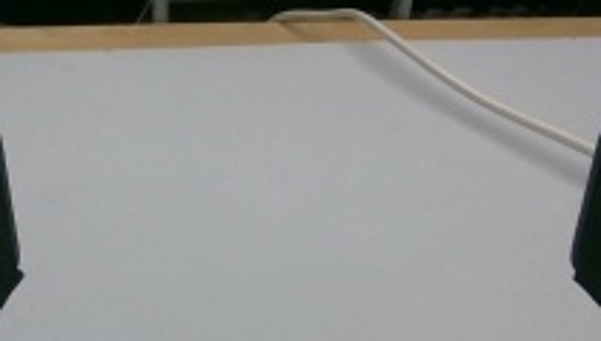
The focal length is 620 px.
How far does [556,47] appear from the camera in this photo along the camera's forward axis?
0.561 meters

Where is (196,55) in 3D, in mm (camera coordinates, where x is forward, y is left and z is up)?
(470, 80, 87)

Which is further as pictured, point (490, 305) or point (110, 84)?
point (110, 84)

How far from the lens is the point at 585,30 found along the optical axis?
0.652 m

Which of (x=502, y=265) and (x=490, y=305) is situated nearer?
(x=490, y=305)

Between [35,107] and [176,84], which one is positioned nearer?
[35,107]

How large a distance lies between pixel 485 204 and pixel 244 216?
0.130 m

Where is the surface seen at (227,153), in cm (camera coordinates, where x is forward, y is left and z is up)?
(35.6, 4.3, 1.0)

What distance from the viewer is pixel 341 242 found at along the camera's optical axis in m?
0.299

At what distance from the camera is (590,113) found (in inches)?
17.81

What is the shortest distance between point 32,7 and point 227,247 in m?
1.898

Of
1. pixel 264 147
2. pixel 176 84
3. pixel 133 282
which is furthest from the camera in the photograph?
pixel 176 84

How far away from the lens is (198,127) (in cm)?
37.8

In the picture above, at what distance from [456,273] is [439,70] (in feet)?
0.644

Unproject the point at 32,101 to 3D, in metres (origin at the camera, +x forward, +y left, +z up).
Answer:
(0.384, 0.171, 0.044)

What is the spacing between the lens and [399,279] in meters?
0.281

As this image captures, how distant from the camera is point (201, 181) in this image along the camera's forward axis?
329mm

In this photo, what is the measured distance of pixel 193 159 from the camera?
0.348m

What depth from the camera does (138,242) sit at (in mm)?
282

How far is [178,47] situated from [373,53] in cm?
15.8

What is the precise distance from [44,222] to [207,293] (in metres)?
0.091

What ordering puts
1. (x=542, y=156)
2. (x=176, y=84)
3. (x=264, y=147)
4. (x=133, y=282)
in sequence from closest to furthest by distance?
(x=133, y=282) < (x=264, y=147) < (x=542, y=156) < (x=176, y=84)

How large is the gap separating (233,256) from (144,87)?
0.180 metres
